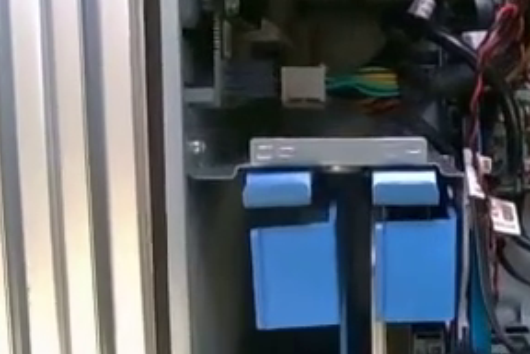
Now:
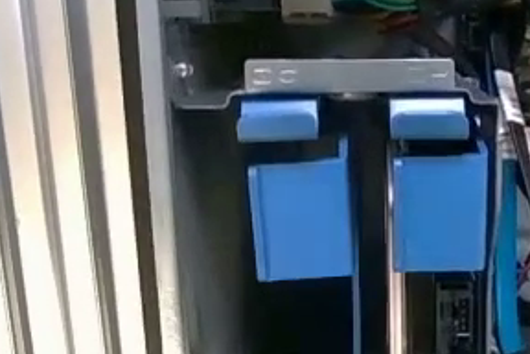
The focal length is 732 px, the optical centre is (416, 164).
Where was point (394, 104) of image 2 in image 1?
[376, 175]
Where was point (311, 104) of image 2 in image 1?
[305, 175]
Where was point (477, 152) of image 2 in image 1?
[447, 217]
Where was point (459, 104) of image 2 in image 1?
[430, 175]
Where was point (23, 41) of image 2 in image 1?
[44, 122]
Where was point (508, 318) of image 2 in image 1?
out of view
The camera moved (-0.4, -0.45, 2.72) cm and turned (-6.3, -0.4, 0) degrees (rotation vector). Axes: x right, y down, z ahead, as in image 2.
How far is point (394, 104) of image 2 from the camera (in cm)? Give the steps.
Match in image 1: (376, 175)
Lens distortion: small
Without the rotation = (376, 175) rotated by (6.3, 0.4, 0) degrees = (381, 94)
Shift in x = 381 - 394 = -13 px
Pixels from centre = 381 - 416 = -35 px
Depth = (focal length * move right - pixels from centre * move ahead) / shift = (732 * (-0.4) - (-35) * 2.72) / (-13) = (-292.8 - (-95.2)) / (-13) = -197.6 / (-13) = 15.2 cm
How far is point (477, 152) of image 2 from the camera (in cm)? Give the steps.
Match in image 1: (447, 217)
Lens distortion: small
Without the rotation = (447, 217) rotated by (6.3, 0.4, 0) degrees = (452, 136)
Shift in x = 452 - 477 = -25 px
Pixels from centre = 452 - 416 = 36 px
Depth = (focal length * move right - pixels from centre * move ahead) / shift = (732 * (-0.4) - 36 * 2.72) / (-25) = (-292.8 - 97.92) / (-25) = -390.72 / (-25) = 15.6 cm
